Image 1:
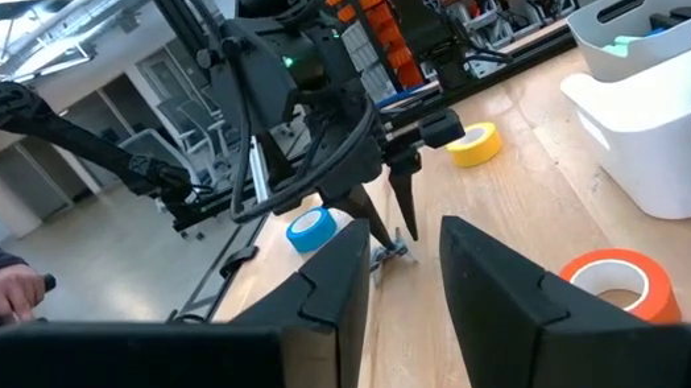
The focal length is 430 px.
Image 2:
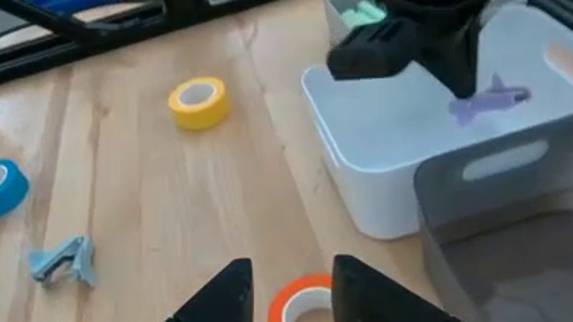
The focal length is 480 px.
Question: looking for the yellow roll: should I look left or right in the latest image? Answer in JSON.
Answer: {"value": "left"}

